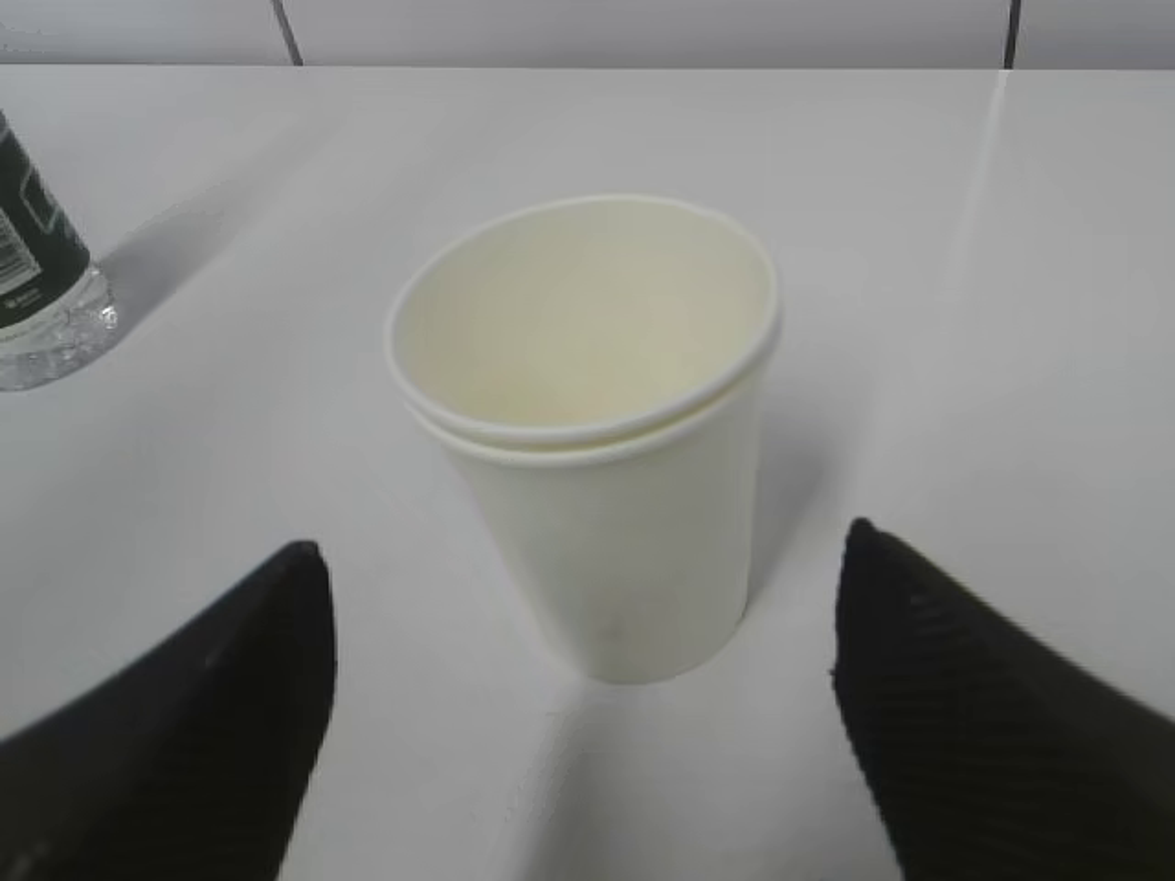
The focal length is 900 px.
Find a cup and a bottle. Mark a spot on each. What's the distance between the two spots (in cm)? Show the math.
Cup: at (581, 347), depth ≈ 20.0 cm
Bottle: at (59, 312), depth ≈ 33.0 cm
Gap across the image ≈ 19.2 cm
Depth gap = 33.0 - 20.0 = 13.0 cm
Total distance = √(gap across the image² + depth gap²) = √(19.2² + 13.0²) = 23.2 cm
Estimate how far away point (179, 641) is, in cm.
9.1
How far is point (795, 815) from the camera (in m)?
0.177
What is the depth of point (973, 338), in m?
0.271
